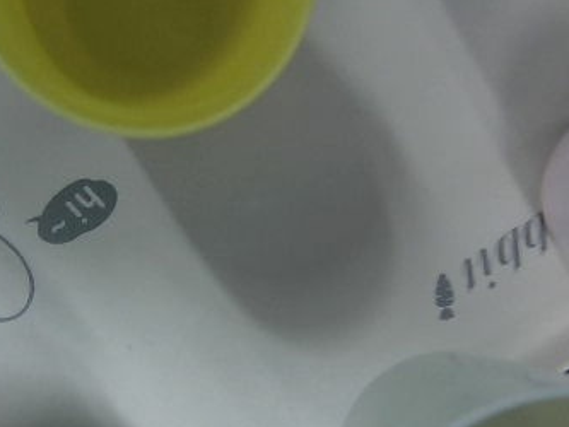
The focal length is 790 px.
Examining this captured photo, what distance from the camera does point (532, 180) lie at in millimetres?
283

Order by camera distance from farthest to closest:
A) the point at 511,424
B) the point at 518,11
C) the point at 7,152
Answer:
the point at 518,11 → the point at 7,152 → the point at 511,424

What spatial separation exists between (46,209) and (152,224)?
0.034 metres

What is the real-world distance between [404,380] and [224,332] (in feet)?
0.307

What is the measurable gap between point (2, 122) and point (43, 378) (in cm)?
8.6

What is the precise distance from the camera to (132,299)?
26.6cm

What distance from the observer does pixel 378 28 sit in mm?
266

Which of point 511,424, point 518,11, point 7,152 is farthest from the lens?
point 518,11

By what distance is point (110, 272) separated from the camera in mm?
264

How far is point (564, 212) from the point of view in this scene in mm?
262

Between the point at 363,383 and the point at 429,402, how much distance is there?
0.393 feet

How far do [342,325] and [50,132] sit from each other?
118 mm

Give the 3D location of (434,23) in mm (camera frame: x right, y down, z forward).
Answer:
(50, -63, 269)

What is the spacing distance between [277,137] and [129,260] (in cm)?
6.4

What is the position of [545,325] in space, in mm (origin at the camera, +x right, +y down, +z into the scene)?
(97, 42, 292)

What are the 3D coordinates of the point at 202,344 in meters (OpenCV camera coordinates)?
(-0.029, 0.045, 0.273)

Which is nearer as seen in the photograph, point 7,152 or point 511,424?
point 511,424

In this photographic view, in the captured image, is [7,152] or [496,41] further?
[496,41]

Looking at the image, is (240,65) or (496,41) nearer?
(240,65)

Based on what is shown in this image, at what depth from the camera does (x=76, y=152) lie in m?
0.256

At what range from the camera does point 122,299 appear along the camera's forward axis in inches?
10.47

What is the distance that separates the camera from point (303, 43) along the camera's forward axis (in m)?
0.263

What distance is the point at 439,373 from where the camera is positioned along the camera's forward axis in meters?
0.187
